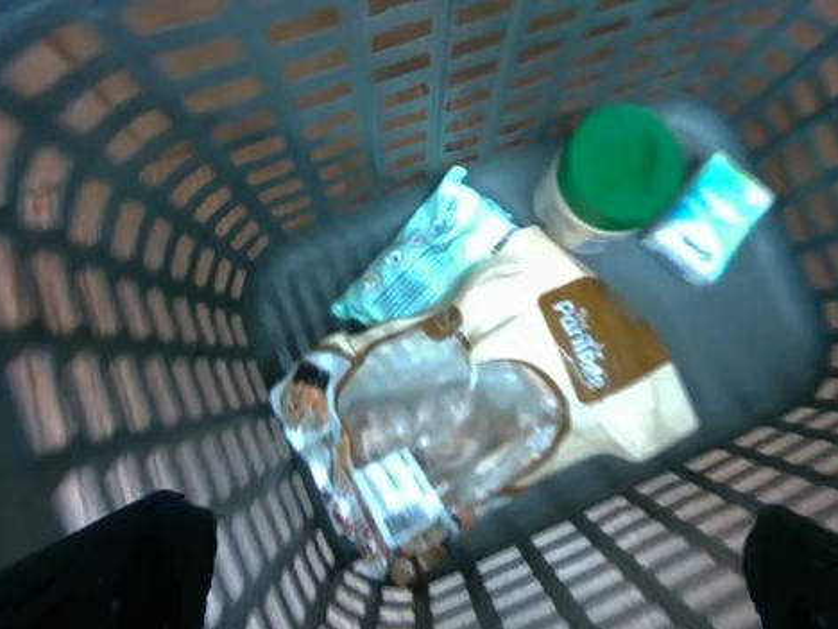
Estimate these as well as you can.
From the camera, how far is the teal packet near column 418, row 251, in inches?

Approx. 13.9in

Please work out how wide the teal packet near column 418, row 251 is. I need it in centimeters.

Approx. 4.7cm

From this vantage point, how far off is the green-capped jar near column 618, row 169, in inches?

Approx. 12.7in

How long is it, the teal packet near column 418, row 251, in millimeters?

Approx. 111mm

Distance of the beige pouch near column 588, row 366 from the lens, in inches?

Approx. 12.9in

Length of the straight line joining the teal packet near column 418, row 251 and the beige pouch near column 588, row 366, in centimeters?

Approx. 12.2cm

